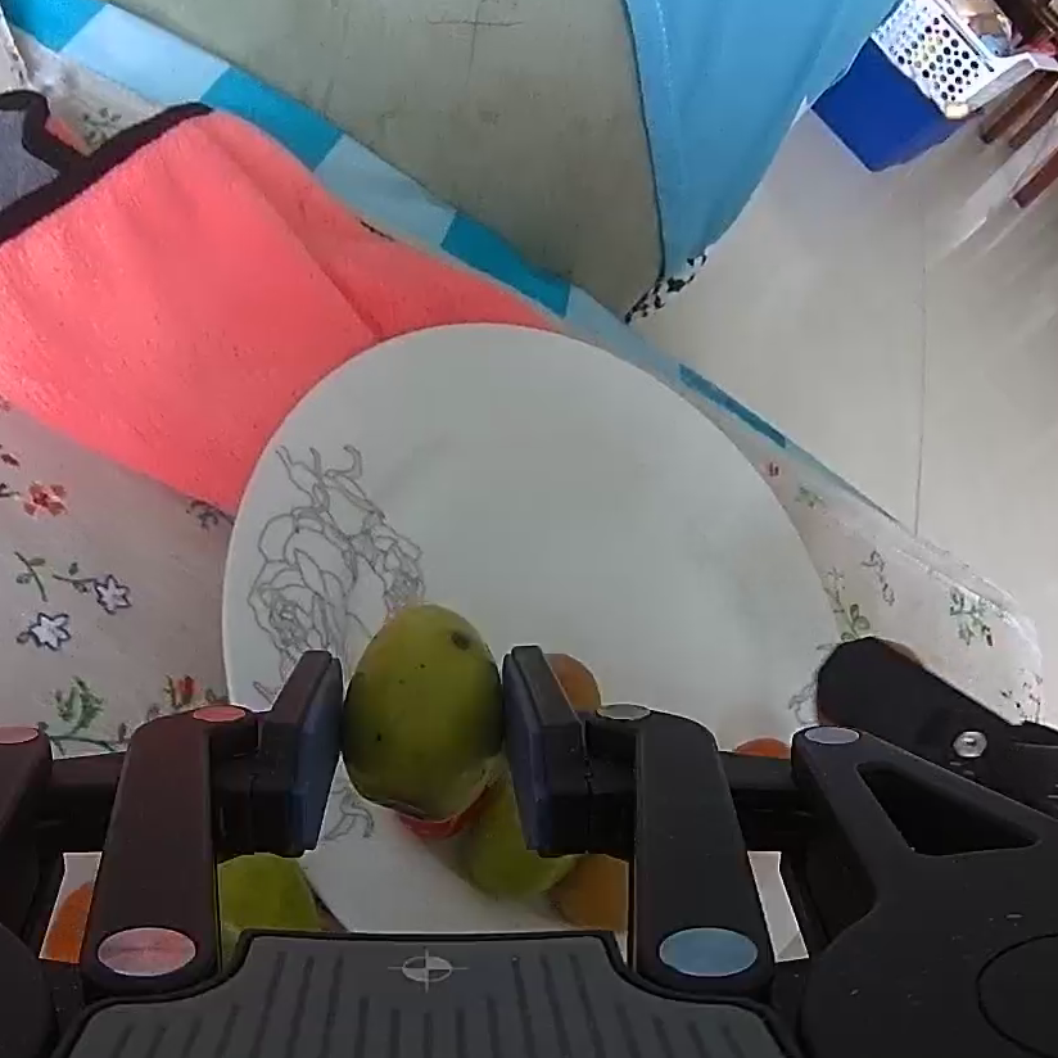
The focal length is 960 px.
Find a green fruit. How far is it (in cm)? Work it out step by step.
Position in the image: (425, 687)
Edges: (422, 606), (422, 817)
Apparent size = 817 - 606 = 211 px
True size: about 3.2 cm
Distance from the camera = focal length * true size / apparent size = 960 * 3.2 / 211 = 14.6 cm
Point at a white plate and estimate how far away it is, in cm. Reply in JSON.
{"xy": [518, 478], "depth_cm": 28.2}
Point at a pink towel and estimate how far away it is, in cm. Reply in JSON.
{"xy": [154, 293], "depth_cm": 24.2}
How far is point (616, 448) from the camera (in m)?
0.302
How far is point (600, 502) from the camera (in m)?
0.293
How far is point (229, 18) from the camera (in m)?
0.366
